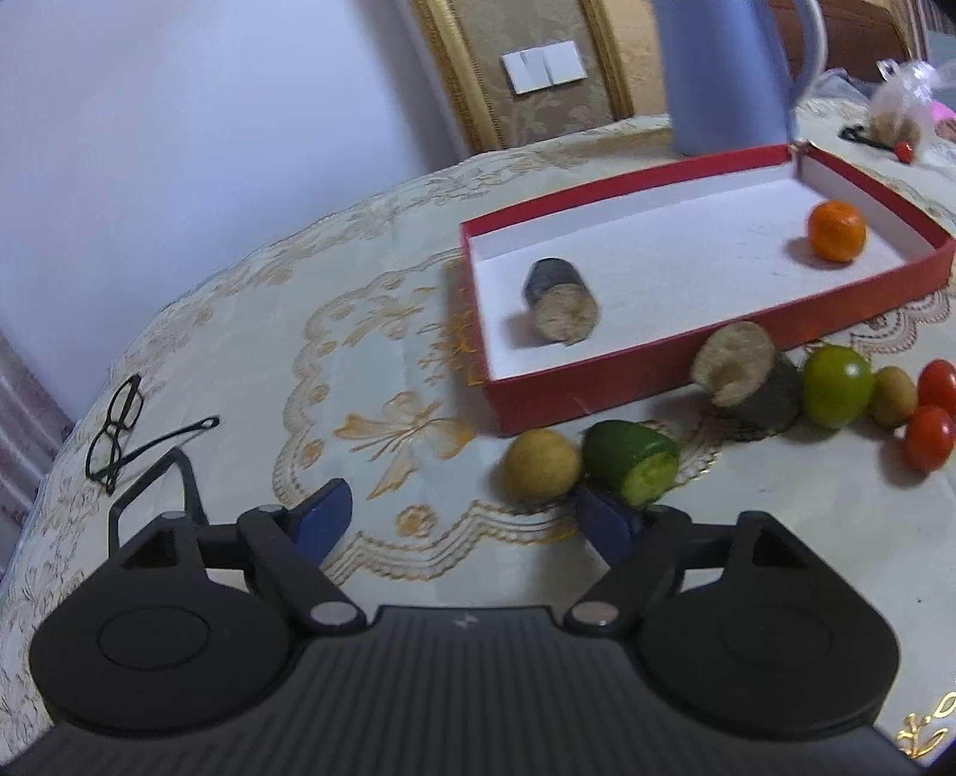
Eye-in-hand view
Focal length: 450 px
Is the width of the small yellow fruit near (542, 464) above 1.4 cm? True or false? True
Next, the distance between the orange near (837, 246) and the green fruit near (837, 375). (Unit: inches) 5.3 in
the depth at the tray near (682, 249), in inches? 10.4 in
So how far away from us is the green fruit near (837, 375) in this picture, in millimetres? 127 mm
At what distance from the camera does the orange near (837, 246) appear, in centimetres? 19.3 cm
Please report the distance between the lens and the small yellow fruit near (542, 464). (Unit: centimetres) 15.4 cm
